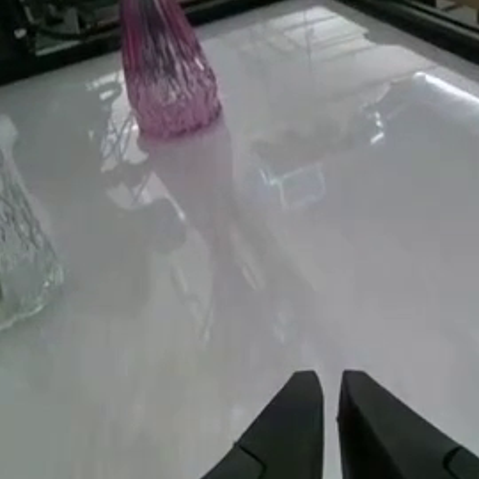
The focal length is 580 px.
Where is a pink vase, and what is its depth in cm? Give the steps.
Location: (169, 75)
Edge pixels: (123, 62), (200, 47)
Span in the image = √((200 - 123)² + (62 - 47)²) = 78 px
Real span ≈ 5.7 cm
Depth = focal length × real span / span in the image = 580 × 5.7 / 78 = 42.4 cm
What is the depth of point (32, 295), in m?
0.300
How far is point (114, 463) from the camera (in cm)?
22.0
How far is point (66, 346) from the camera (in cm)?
28.1
